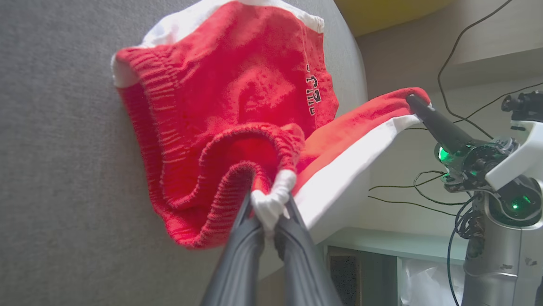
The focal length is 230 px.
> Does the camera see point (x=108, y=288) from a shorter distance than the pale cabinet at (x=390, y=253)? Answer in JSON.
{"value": true}
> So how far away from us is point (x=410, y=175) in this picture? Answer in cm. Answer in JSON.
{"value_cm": 91.3}
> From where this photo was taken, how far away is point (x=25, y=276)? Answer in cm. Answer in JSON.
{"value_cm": 9.6}
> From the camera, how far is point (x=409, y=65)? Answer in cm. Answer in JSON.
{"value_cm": 73.4}
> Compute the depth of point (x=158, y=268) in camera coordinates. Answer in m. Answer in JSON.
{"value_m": 0.149}
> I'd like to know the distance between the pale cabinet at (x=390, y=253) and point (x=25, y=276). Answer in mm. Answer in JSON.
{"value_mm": 960}
